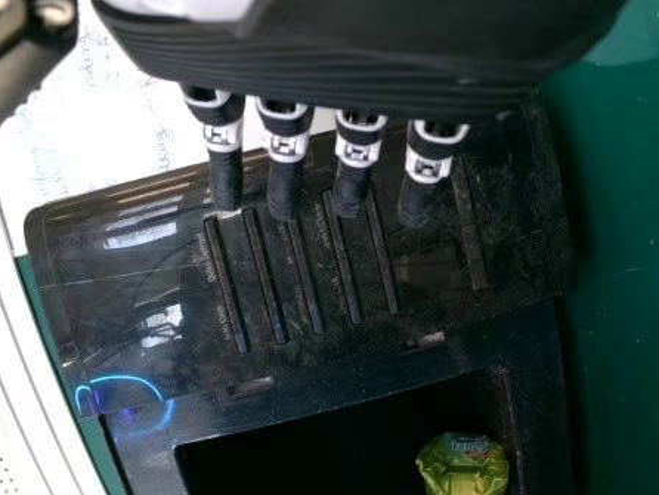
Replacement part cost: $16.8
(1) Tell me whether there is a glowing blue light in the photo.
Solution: Yes, a curved blue light glows at the lower left.
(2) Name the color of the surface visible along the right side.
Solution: Dark green.
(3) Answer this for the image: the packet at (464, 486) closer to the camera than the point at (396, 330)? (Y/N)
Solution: N
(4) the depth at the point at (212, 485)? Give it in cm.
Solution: 31.6cm
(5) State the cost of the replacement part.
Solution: $16.8
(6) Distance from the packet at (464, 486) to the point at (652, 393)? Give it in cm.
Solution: 13.3cm
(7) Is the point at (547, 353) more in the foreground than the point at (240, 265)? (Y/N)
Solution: N
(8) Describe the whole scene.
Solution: A black robotic hand with white-banded fingers hangs over a glossy black device with a row of long slots. Below the slots is a dark recessed opening with a crumpled yellow-green packet at the bottom of the view. Papers with handwriting lie to the left, and a green surface shows on the right.
